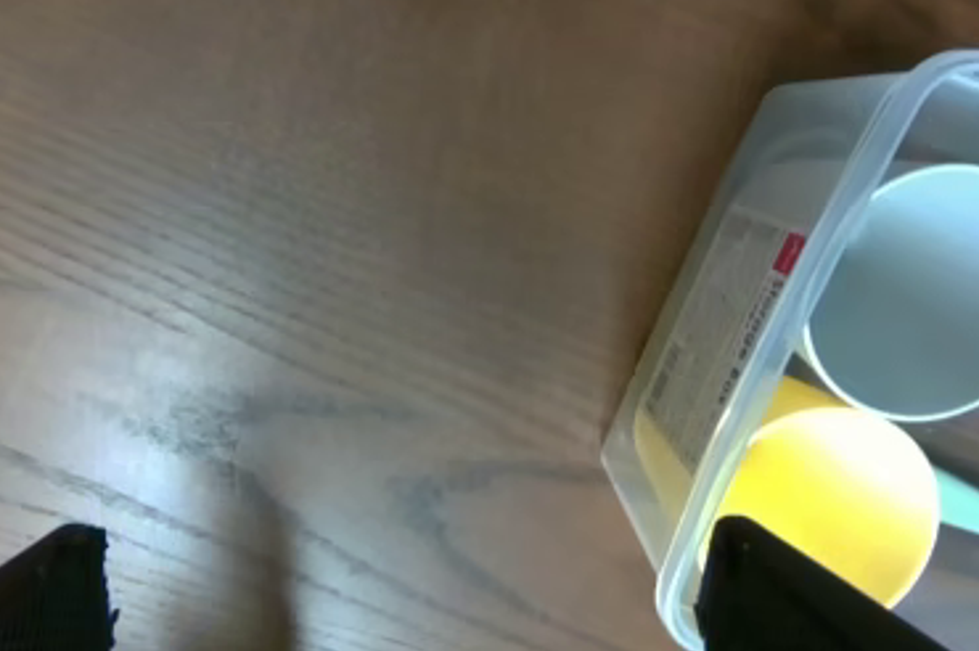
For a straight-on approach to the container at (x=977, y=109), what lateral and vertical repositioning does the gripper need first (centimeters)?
Right 16.8 cm; up 0.4 cm.
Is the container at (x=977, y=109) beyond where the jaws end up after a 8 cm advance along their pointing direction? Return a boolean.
True
